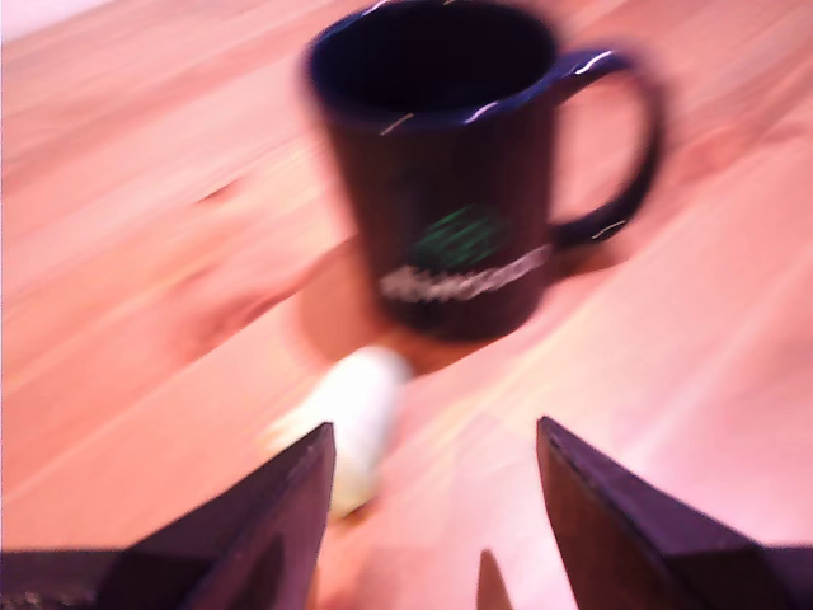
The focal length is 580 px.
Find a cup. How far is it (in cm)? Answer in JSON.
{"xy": [457, 165], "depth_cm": 15.9}
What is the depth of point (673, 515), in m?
0.09
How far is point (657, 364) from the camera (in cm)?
20.4
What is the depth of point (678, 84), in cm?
31.9
